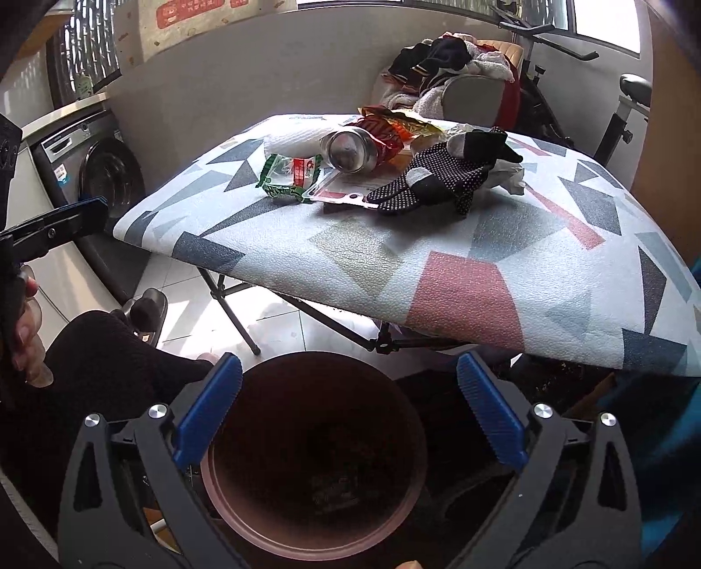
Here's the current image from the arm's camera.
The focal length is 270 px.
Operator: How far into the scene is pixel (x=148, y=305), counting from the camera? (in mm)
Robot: I'd say 771 millimetres.
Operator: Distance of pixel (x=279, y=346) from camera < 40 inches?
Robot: Yes
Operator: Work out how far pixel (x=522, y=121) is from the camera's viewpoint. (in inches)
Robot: Pixel (x=522, y=121) sits about 34.1 inches away.
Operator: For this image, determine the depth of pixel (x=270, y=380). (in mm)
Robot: Approximately 328 millimetres.
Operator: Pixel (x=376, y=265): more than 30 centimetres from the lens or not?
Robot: No
